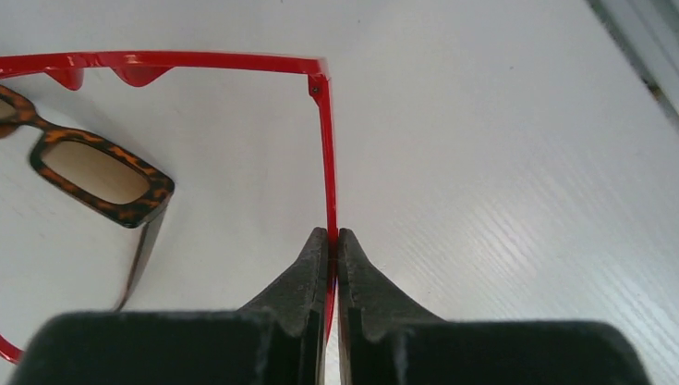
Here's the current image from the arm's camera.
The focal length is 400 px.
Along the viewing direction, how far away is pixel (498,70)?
19.1 cm
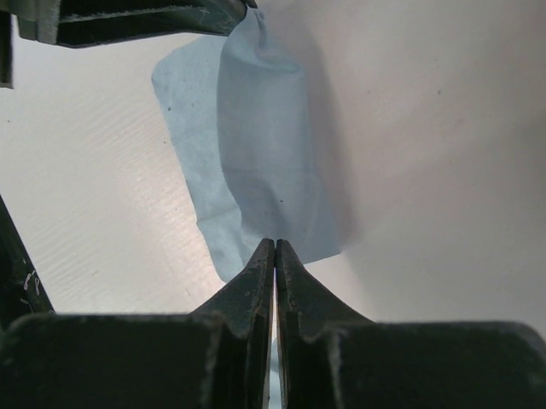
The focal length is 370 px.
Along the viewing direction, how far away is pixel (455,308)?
17.1 cm
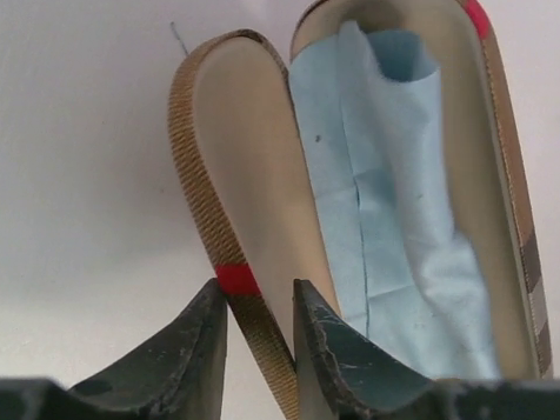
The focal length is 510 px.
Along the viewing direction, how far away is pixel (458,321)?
15.8 cm
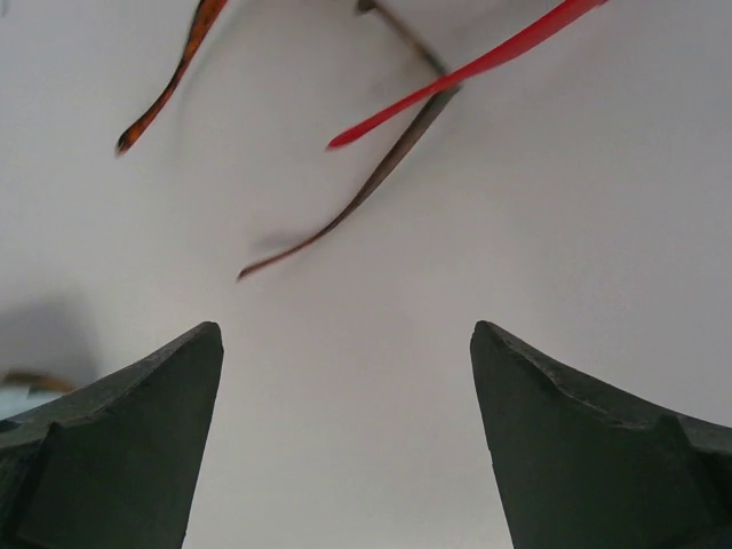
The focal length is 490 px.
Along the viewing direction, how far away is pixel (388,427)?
26.1 cm
